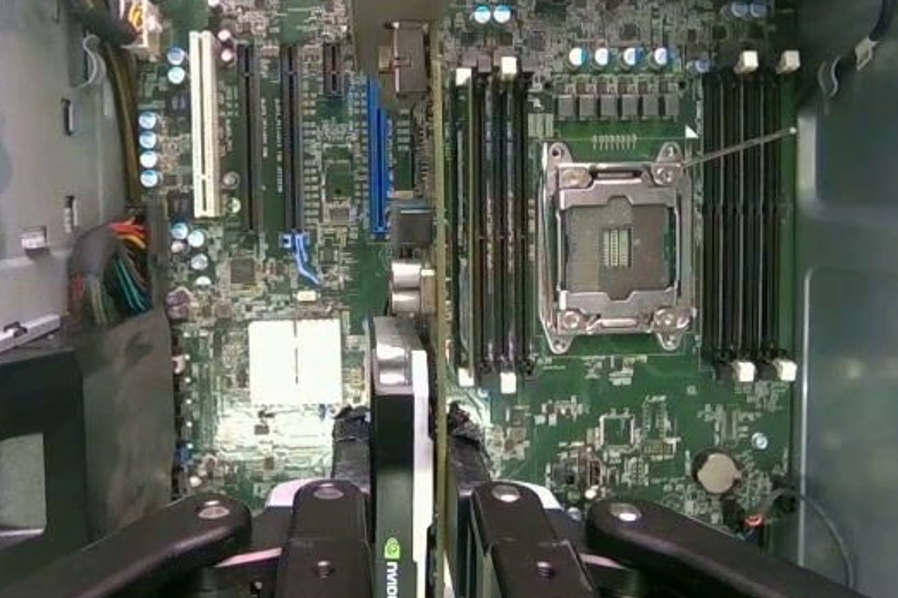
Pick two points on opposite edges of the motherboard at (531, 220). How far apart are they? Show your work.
True size ≈ 30.3 cm
Edge pixels: (170, 225), (791, 217)
Size in pixels = sqrt((791 - 170)^2 + (225 - 217)^2) = 621 px
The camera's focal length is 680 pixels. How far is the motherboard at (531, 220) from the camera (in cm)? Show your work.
Distance from the camera = focal length * true size / size in pixels = 680 * 30.3 / 621 = 33.2 cm
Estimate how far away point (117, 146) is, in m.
0.319
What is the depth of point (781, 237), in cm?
33.3
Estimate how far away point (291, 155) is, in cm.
32.7
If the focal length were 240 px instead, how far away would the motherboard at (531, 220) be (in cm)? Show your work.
Distance from the camera = focal length * true size / size in pixels = 240 * 30.3 / 621 = 11.7 cm
